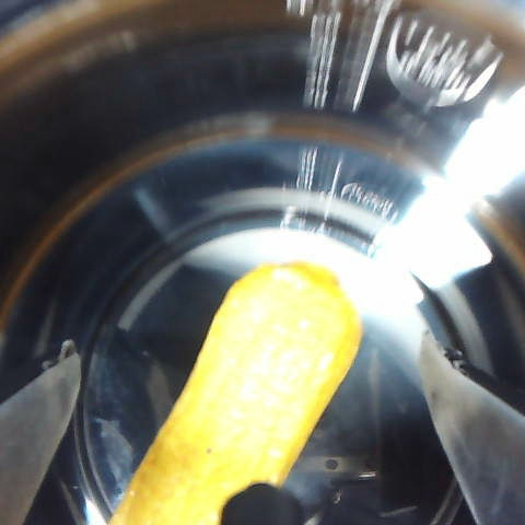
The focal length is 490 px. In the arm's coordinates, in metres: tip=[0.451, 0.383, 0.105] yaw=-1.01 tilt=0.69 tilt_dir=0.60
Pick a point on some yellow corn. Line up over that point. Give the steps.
Yellow corn: pixel (278, 329)
Spot straight below the gripper: (253, 356)
Offset right in the image ~ 0.006 m
Offset up in the image ~ 0.007 m
Image right, in the arm's axes = (cos(yaw), sin(yaw)) = (cos(-1.01), sin(-1.01)) = (0.532, -0.847)
Image up, in the arm's axes = (-sin(yaw), cos(yaw)) = (0.847, 0.532)
Move = offset right * image right + offset up * image up = 0.006 * (0.532, -0.847) + 0.007 * (0.847, 0.532) = (0.009, -0.001) m
Target = tip + move = (0.451, 0.383) + (0.009, -0.001) = (0.460, 0.382) m
Distance to move = sqrt(0.009**2 + (-0.001)**2) = 0.009 m
Lined up before the move (within 0.02 m)? 0.009 < 0.02, so yes
